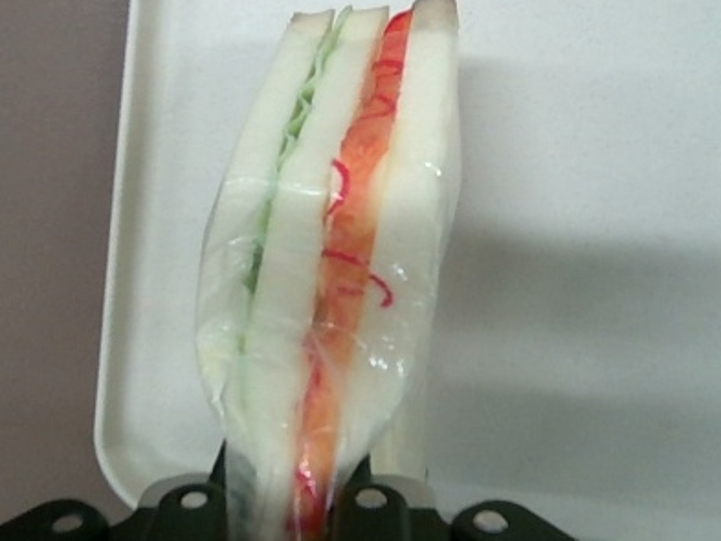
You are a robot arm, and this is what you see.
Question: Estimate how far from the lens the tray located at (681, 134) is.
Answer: About 9.2 in.

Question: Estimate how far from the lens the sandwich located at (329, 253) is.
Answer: About 5.9 in.

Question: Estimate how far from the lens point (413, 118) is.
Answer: About 6.5 in.

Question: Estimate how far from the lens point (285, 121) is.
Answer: About 6.7 in.

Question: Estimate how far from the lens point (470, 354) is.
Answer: About 10.1 in.

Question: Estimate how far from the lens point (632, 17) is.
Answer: About 8.9 in.

